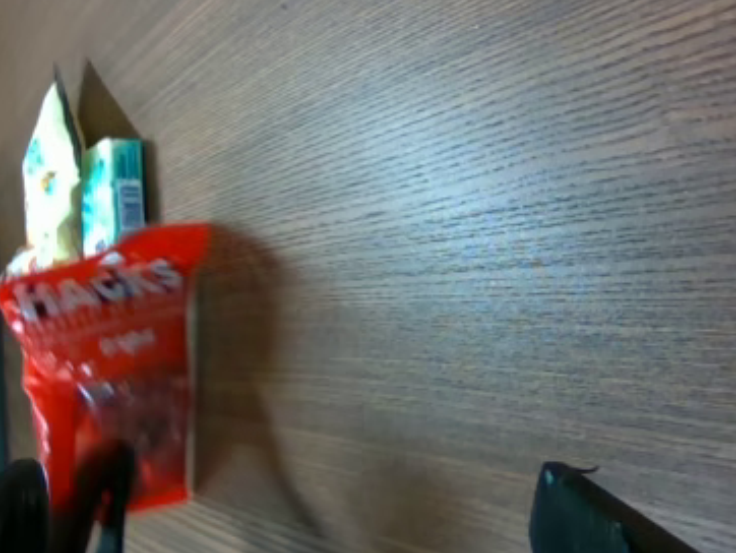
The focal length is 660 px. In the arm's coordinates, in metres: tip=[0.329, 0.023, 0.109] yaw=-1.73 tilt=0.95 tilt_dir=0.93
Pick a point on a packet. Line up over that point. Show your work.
Packet: at (96, 312)
Spot straight below the gripper: (658, 375)
Offset right in the picture: about -0.241 m
Offset up in the picture: about -0.005 m (measured in the arm's xy plane; from this camera angle, the point appears above the landing spot)
Picture right, in the arm's axes = (cos(yaw), sin(yaw)) = (cos(-1.73), sin(-1.73)) = (-0.159, -0.987)
Picture up, in the arm's axes = (-sin(yaw), cos(yaw)) = (0.987, -0.159)
Move = offset right * picture right + offset up * picture up = -0.241 * (-0.159, -0.987) + (-0.005) * (0.987, -0.159) = (0.033, 0.239) m
Target = tip + move = (0.329, 0.023) + (0.033, 0.239) = (0.362, 0.262) m
Length of the move = sqrt(0.033^2 + 0.239^2) = 0.241 m
Lined up already (within 0.02 m)? 0.241 >= 0.02, so no
